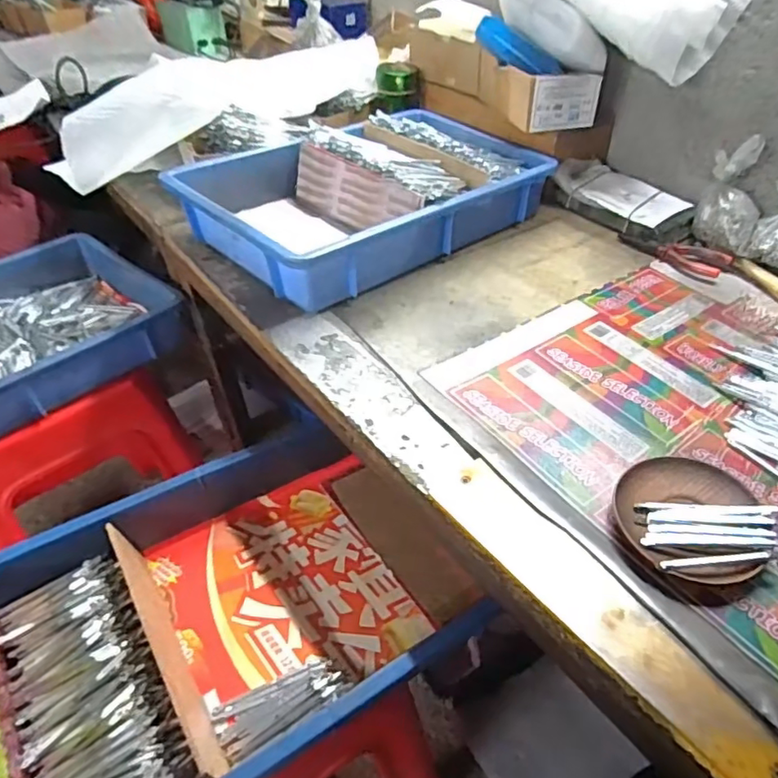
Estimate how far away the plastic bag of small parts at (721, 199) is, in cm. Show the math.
Edge pixels: (758, 134), (715, 249)
Real span: about 16.0 cm
Span in the image = sqrt((758 - 715)^2 + (249 - 134)^2) = 123 px
Focal length: about 570 px
Distance = focal length * real span / span in the image = 570 * 16.0 / 123 = 74.1 cm
